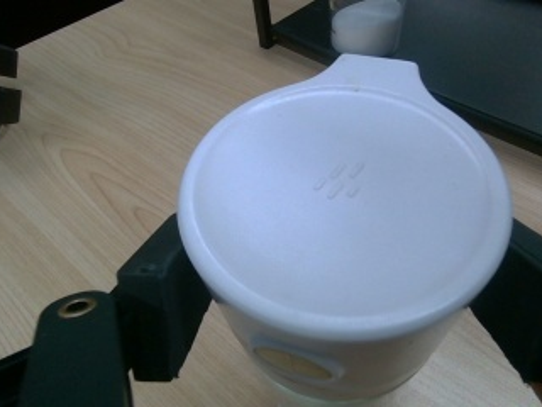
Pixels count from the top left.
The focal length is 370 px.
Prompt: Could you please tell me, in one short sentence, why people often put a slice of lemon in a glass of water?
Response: It gives the water a fresh, slightly tart flavour.

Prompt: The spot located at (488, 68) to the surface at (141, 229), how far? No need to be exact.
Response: I'd say 28 centimetres.

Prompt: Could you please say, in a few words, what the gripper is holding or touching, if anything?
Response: A white container with a lid.

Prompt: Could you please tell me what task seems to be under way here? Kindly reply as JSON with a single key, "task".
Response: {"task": "gripping a white lidded container, perhaps to pick it up or move it"}

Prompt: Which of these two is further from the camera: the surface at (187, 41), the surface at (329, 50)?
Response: The surface at (187, 41) lies farther out.

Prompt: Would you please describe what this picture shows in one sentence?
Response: A white container with a round, tabbed lid sits between dark gripper jaws above a light wood-grain surface, with a black rack or shelf holding a clear container of white material behind it.

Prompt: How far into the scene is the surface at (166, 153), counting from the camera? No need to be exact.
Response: I'd say 27 centimetres.

